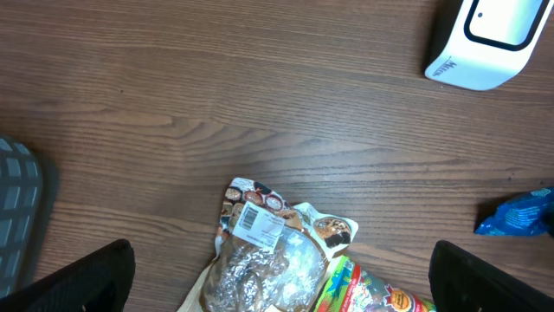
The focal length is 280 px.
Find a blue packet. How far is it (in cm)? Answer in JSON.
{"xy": [518, 220], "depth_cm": 32.1}
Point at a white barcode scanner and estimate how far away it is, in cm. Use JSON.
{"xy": [486, 38], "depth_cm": 29.7}
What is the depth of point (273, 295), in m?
0.305
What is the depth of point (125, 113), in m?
0.352
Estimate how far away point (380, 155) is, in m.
0.351
